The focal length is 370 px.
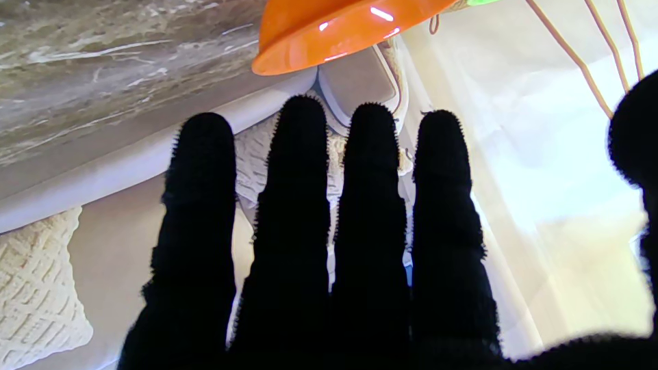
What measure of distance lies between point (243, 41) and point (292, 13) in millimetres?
167

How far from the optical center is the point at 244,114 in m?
0.515

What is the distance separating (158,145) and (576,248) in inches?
24.95

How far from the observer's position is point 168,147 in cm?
51.1

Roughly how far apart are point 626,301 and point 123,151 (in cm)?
78.0

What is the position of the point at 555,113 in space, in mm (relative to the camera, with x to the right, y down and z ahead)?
(375, -119, 593)

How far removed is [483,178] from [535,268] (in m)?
0.150

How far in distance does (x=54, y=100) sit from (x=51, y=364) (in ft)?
1.178

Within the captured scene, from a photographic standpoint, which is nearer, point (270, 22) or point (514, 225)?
point (270, 22)

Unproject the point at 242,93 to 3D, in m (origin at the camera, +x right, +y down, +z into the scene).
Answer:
(-0.118, -0.127, 0.511)

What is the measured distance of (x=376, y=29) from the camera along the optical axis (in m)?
0.272

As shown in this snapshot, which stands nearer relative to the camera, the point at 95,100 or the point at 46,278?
the point at 95,100

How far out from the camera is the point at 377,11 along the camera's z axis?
256 mm

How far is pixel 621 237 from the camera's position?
58.6 cm

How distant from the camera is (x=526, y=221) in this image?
55.8 centimetres

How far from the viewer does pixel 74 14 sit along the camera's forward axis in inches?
7.25

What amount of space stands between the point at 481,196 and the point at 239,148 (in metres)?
0.358

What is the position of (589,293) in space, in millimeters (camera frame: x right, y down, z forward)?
(399, 165, 563)

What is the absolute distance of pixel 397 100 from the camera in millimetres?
535

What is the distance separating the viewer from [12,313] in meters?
0.477

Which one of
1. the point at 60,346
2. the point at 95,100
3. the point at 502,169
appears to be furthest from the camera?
the point at 502,169

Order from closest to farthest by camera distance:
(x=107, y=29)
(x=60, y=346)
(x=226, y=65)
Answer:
1. (x=107, y=29)
2. (x=226, y=65)
3. (x=60, y=346)
